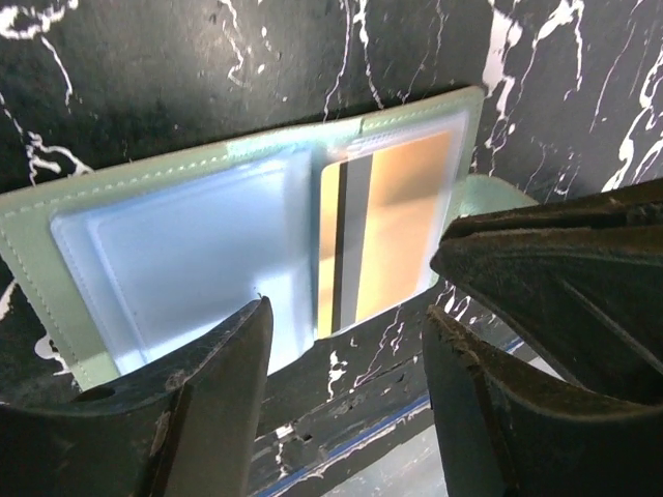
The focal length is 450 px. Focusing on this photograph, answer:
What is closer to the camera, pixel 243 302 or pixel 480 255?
pixel 480 255

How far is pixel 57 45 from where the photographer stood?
9.4 cm

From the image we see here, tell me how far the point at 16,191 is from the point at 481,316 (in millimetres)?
269

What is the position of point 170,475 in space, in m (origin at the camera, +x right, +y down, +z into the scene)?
(-0.024, 0.034, 0.066)

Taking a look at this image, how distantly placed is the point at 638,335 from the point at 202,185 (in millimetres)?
124

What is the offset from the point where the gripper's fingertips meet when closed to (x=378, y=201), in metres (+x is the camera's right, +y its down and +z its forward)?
(0.013, -0.037, 0.015)

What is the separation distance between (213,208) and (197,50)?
0.043 metres

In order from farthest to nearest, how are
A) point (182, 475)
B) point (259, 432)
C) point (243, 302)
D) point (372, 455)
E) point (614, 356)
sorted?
point (372, 455) > point (259, 432) > point (243, 302) > point (614, 356) > point (182, 475)

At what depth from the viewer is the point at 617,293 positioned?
0.369 feet

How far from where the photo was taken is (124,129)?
11.1 cm

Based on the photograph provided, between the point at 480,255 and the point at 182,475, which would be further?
the point at 480,255

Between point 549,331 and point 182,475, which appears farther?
point 549,331

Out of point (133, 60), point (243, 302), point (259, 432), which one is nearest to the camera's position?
point (133, 60)

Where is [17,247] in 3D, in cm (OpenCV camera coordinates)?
(-7.6, 0.0, 11.1)

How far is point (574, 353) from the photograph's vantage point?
0.428 ft

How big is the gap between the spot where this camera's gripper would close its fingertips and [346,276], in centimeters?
3.0

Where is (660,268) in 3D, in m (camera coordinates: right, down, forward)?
(0.078, 0.005, 0.102)

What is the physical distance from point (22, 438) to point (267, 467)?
0.250 meters

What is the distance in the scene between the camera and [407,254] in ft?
0.631

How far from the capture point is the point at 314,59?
126mm

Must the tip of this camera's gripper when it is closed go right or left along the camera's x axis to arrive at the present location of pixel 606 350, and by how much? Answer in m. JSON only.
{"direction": "right", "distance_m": 0.075}

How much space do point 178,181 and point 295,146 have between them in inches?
1.39

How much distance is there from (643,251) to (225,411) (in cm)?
10.2

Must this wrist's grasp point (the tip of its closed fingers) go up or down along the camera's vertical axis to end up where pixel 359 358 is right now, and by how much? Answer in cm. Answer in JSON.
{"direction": "down", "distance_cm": 4.1}

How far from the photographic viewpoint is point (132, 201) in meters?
0.118

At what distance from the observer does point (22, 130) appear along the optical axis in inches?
3.93

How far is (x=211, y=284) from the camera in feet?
0.479
